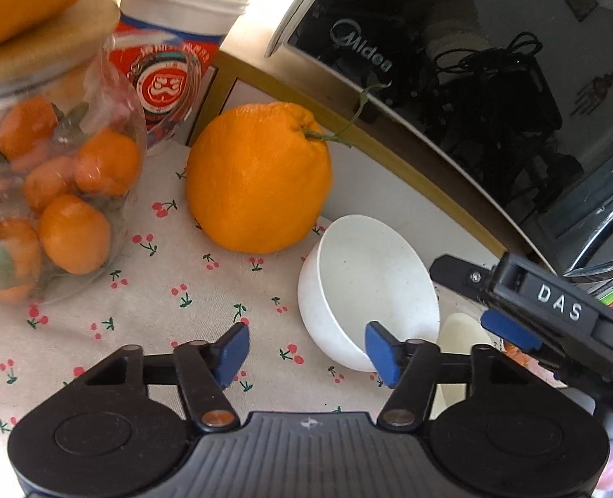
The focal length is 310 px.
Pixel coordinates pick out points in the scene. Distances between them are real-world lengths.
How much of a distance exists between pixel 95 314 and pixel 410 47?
0.22 metres

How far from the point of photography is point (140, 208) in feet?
0.58

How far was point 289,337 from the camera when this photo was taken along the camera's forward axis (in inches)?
7.67

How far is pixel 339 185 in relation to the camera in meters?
0.27

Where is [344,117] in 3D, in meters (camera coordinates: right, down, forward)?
(0.030, -0.105, 0.228)

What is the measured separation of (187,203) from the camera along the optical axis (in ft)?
0.65

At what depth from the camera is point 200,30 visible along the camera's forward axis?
133 mm

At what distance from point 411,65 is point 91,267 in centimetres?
20.4

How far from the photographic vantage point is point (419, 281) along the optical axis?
0.746ft

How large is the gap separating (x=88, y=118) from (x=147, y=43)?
0.06 m

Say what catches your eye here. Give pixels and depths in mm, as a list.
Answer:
- white bowl (363,281): 227 mm
- paper cup (173,54): 137 mm
- cherry-print cloth (166,289): 164 mm
- big orange (256,174): 154 mm
- cream plate (463,335): 245 mm

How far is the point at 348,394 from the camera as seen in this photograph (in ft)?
0.64

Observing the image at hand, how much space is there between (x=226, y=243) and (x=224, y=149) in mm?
57

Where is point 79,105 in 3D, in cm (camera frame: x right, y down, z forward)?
(-8.6, -5.5, 8.3)

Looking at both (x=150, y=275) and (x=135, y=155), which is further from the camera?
(x=150, y=275)

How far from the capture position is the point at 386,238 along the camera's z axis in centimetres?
22.7

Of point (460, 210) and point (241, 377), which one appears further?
point (460, 210)

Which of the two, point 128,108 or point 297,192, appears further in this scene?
point 297,192
